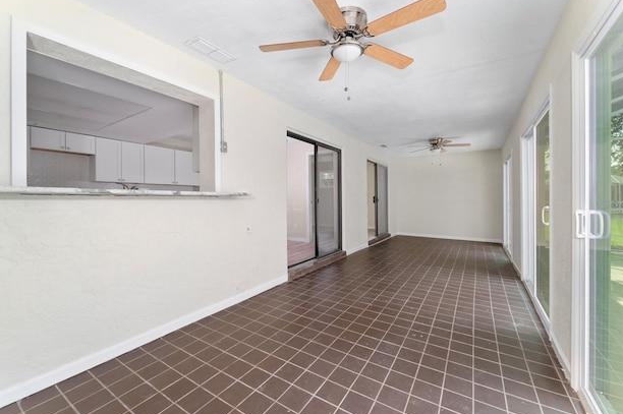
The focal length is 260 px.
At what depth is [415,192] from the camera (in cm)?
808

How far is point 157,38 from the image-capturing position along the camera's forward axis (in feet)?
7.18

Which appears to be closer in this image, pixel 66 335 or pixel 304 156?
pixel 66 335

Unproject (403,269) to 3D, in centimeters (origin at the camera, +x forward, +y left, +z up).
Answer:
(435, -154, -104)

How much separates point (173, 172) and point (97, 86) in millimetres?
2759

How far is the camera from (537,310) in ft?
8.64

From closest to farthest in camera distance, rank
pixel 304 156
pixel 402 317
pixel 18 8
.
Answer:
pixel 18 8
pixel 402 317
pixel 304 156

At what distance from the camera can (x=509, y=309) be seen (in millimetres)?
2749

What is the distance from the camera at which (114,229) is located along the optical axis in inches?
78.3

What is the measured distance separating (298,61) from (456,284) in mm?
3438

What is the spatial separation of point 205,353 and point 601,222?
2688mm

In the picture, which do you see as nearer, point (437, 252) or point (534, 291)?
point (534, 291)

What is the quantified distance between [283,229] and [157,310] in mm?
1837

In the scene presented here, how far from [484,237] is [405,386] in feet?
22.6

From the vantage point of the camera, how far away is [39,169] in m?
3.91

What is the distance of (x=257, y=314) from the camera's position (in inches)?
106

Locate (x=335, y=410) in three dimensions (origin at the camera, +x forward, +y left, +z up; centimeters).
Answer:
(146, -13, -114)

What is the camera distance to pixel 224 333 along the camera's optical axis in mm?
2323

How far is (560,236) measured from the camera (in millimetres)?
1881

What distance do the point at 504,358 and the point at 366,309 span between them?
1187 mm

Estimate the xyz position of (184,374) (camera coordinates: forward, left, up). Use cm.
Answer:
(178, 88, -116)

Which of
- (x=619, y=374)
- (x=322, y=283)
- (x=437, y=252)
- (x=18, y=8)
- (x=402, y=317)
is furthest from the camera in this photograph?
(x=437, y=252)

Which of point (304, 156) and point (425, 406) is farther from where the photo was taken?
point (304, 156)
